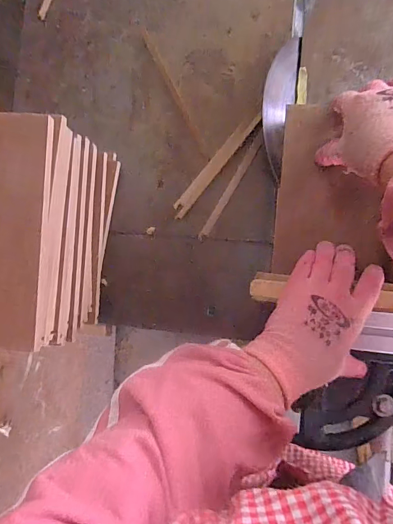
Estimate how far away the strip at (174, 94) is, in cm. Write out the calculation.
Edges: (142, 30), (207, 156)
Actual size ~ 17.5 cm
Apparent size = sqrt((207 - 142)**2 + (156 - 30)**2) = 142 px
Focal length ~ 380 px
Depth = focal length * actual size / apparent size = 380 * 17.5 / 142 = 46.8 cm
